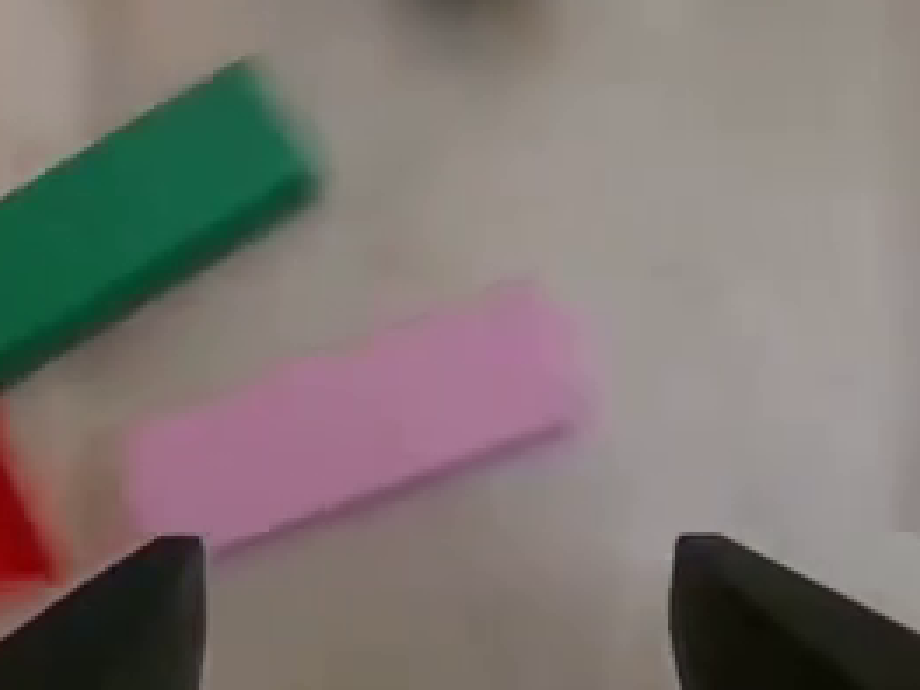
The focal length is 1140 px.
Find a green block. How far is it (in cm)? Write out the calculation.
Position in the image: (197, 173)
Opposite edges: (58, 165), (140, 304)
Size in the image = √((140 - 58)² + (304 - 165)²) = 161 px
Actual size ≈ 2.7 cm
Distance from the camera = focal length · actual size / size in the image = 1140 · 2.7 / 161 = 19.1 cm
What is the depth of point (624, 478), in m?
0.188
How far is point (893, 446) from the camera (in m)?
0.185
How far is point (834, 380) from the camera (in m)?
0.187
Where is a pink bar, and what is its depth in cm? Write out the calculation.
Position in the image: (383, 415)
Opposite edges: (129, 507), (573, 344)
Size in the image = √((573 - 129)² + (507 - 344)²) = 473 px
Actual size ≈ 8.0 cm
Distance from the camera = focal length · actual size / size in the image = 1140 · 8.0 / 473 = 19.3 cm
